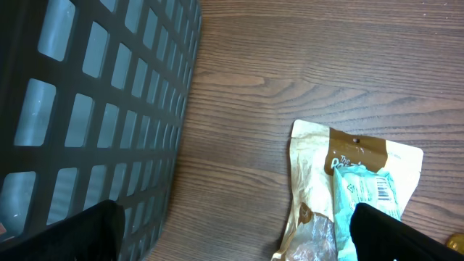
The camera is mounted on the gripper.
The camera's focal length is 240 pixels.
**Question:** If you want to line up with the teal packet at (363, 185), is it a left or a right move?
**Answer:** Right

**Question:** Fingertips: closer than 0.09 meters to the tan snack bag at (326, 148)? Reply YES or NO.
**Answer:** NO

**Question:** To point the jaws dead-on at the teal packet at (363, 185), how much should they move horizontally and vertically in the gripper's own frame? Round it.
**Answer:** 14 centimeters to the right, 9 centimeters down

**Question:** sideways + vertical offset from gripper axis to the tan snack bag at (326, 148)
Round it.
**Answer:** 11 centimeters to the right, 7 centimeters down

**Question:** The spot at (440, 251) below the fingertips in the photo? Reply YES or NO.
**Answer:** YES

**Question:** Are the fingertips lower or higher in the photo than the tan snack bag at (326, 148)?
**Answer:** Lower

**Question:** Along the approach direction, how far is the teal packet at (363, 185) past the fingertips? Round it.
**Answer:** Around 13 centimeters

